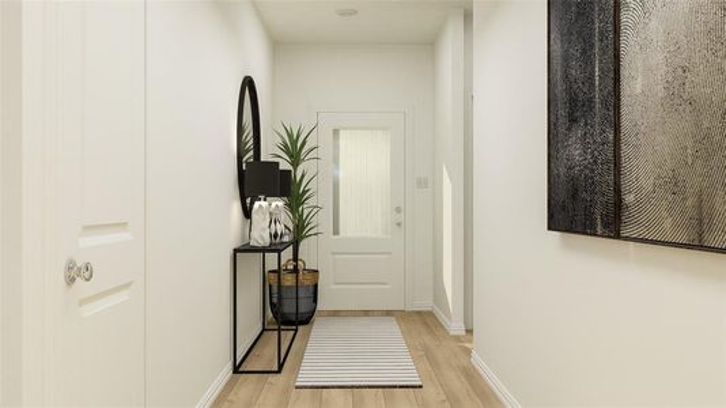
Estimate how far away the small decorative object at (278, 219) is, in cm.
363.5
